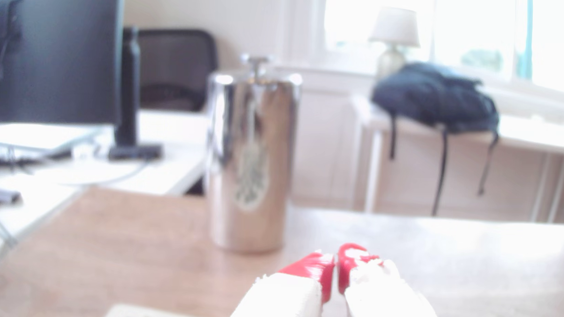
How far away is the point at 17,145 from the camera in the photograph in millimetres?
795

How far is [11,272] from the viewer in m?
0.361

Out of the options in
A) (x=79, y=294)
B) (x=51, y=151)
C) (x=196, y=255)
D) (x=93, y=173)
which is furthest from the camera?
(x=51, y=151)

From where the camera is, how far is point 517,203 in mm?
1700

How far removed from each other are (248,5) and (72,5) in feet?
3.627

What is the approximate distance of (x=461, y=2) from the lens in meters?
1.510

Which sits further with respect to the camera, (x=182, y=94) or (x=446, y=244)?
(x=182, y=94)

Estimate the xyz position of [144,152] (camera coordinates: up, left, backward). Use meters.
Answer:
(0.014, 0.273, -0.805)

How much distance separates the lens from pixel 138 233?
495 mm

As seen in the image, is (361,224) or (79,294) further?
(361,224)

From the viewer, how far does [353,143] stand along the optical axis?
1713 millimetres

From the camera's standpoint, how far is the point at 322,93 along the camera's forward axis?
166.6 centimetres

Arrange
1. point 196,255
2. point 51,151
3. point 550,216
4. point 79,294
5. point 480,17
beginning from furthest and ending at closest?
point 550,216 > point 480,17 > point 51,151 > point 196,255 > point 79,294

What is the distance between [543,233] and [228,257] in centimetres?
47.9

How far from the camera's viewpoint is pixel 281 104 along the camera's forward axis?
419 mm

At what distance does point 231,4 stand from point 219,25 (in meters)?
0.101

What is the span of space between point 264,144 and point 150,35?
1.385 metres

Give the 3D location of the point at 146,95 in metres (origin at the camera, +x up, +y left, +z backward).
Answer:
(0.268, 0.565, -1.671)

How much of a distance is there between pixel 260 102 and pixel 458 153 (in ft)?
4.814

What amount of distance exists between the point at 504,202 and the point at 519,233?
1340mm

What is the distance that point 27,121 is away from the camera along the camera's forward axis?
63.2cm

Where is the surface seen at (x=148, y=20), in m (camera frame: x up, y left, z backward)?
(0.602, 0.580, -1.650)

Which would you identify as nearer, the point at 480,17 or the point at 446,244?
the point at 446,244
